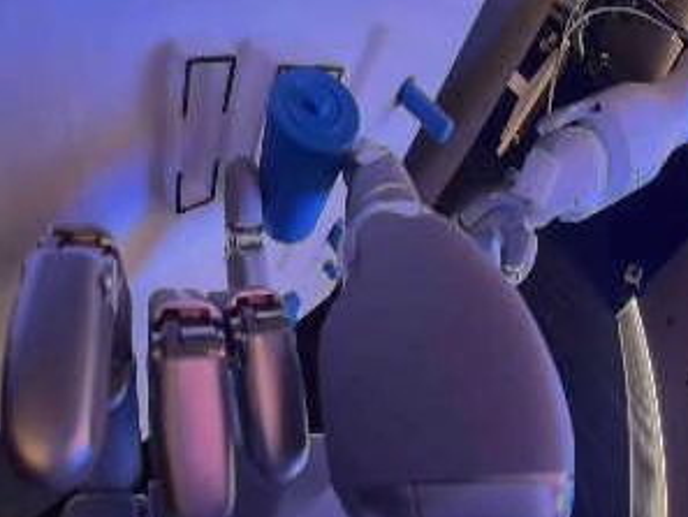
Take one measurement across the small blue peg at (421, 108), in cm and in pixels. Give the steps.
True span ≈ 4.4 cm
Endpoints: (402, 87), (449, 137)
Span in pixels = √((449 - 402)² + (137 - 87)²) = 69 px
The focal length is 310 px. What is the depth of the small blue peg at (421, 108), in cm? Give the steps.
Depth = focal length × true span / span in pixels = 310 × 4.4 / 69 = 19.8 cm
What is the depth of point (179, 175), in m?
0.113
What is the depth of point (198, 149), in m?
0.112
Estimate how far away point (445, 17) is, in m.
0.200
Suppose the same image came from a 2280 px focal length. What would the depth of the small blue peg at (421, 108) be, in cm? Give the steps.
Depth = focal length × true span / span in pixels = 2280 × 4.4 / 69 = 145.4 cm
